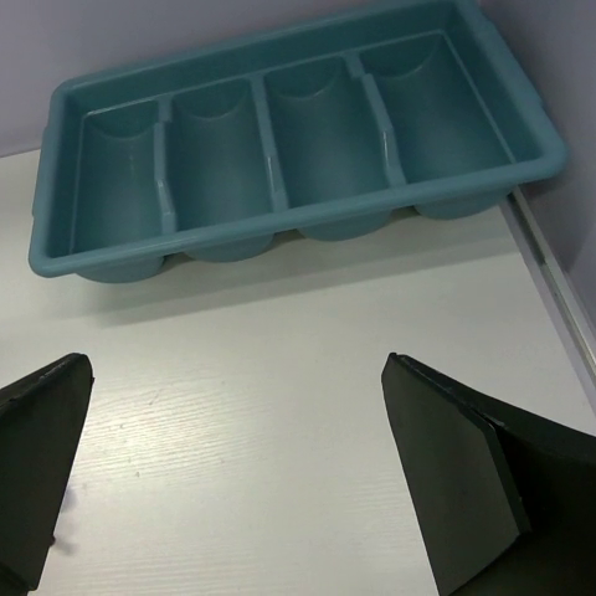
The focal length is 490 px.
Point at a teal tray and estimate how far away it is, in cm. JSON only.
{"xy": [317, 127], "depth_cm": 60.0}
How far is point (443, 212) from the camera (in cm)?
49.0
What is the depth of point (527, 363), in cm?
42.9
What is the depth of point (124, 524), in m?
0.431
